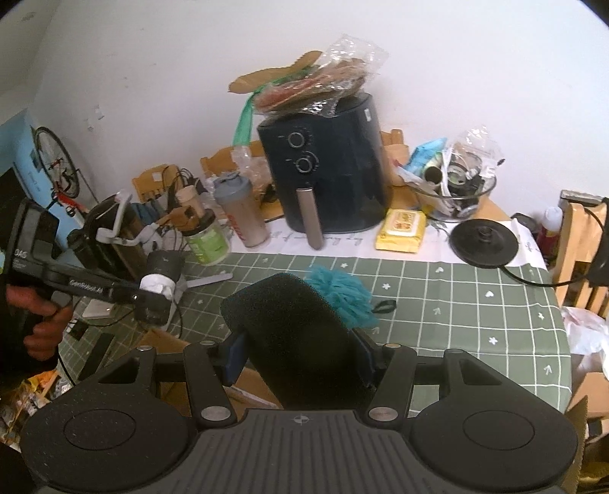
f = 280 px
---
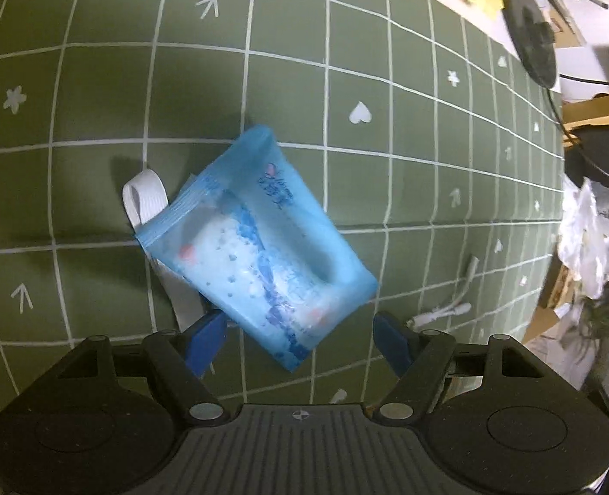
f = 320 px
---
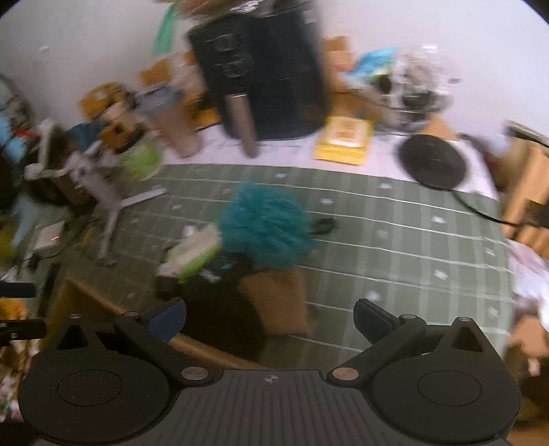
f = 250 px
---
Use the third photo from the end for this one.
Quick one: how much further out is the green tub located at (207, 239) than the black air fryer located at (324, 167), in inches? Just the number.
4.9
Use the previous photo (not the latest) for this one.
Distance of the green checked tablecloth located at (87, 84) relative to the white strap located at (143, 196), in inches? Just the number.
2.4
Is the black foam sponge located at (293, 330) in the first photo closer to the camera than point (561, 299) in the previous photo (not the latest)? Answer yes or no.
yes
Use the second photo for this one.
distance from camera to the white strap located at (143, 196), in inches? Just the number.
4.9
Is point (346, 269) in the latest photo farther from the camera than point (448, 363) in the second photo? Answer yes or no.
yes
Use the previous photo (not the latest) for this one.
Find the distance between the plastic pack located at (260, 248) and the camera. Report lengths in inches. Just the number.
5.6
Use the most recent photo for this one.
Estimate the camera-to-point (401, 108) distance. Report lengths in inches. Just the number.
14.6
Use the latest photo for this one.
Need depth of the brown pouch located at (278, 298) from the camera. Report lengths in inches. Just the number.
13.2
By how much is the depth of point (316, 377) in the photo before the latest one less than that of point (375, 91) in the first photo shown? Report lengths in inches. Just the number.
19.6
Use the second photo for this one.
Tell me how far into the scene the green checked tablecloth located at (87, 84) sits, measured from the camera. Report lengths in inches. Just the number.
4.1
